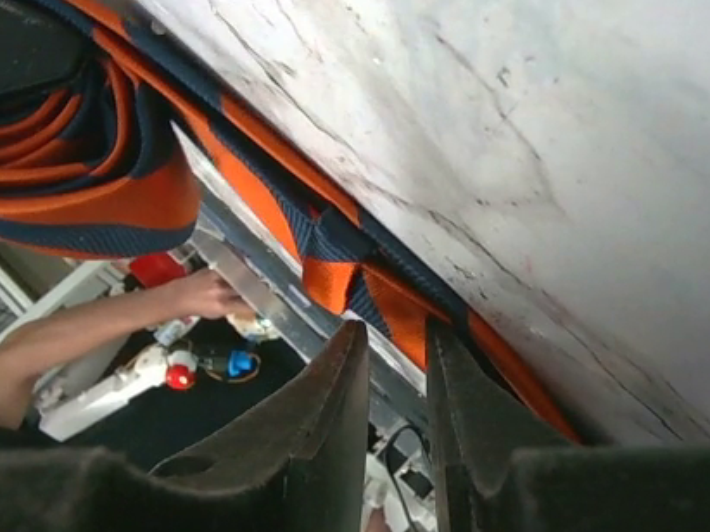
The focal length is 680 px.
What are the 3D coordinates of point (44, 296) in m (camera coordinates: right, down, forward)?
(-0.985, 0.095, 2.271)

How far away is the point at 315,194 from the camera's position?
143 mm

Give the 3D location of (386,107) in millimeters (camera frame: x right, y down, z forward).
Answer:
(4, -21, 88)

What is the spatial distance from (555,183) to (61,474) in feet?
0.170

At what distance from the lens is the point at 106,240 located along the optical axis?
0.167 metres

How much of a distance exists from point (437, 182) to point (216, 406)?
0.907 metres

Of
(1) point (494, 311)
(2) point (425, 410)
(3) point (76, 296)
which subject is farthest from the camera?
(3) point (76, 296)

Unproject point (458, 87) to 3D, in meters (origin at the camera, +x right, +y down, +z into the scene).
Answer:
(0.011, -0.019, 0.069)

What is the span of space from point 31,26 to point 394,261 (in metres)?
0.096

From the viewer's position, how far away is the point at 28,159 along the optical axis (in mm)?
156

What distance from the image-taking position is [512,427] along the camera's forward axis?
0.085 meters

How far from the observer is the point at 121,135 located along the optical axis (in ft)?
0.514

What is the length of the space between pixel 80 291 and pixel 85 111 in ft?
7.258

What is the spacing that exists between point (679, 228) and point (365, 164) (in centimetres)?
6.4

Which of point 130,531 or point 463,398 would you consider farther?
point 463,398

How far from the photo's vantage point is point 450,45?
0.065 metres

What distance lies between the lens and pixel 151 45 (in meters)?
0.148

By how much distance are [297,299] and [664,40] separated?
34.4 cm

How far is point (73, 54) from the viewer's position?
156mm

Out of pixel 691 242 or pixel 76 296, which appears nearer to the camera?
pixel 691 242

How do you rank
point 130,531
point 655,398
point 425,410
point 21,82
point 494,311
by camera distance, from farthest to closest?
point 425,410
point 21,82
point 494,311
point 655,398
point 130,531

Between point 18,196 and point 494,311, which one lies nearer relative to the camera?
point 494,311

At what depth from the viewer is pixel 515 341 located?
0.402ft
